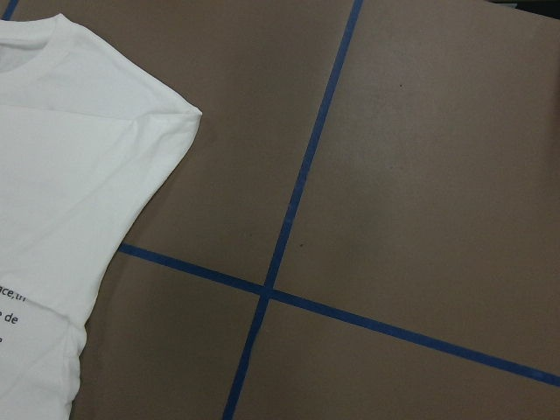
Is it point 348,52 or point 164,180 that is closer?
point 164,180

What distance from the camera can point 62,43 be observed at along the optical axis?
475mm

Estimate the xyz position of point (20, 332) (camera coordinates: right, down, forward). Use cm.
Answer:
(-26.3, 12.6, 40.7)

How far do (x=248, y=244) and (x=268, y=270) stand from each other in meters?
0.035

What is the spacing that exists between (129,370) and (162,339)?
0.141ft

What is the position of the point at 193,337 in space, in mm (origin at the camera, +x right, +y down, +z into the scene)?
(-88, 130, 409)

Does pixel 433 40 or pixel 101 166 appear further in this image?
pixel 433 40

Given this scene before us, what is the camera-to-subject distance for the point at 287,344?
0.406 metres

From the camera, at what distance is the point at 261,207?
435 mm

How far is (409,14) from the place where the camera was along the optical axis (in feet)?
1.576

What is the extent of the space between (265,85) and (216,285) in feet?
0.759

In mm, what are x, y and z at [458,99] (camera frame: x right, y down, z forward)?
(201, -124, 458)

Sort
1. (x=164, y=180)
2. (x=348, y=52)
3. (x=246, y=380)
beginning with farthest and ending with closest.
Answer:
1. (x=348, y=52)
2. (x=164, y=180)
3. (x=246, y=380)

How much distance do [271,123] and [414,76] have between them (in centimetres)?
17.3

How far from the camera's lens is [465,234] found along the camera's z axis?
1.400 feet

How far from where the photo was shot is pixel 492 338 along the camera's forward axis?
40.5 centimetres

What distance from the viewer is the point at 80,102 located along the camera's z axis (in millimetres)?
461

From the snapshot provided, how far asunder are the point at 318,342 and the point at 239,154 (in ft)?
0.709

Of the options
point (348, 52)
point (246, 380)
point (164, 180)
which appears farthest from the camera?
point (348, 52)

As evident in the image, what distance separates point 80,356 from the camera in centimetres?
40.6

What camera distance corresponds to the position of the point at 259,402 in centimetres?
39.5

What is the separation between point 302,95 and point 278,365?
292mm

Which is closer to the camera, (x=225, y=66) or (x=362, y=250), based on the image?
(x=362, y=250)
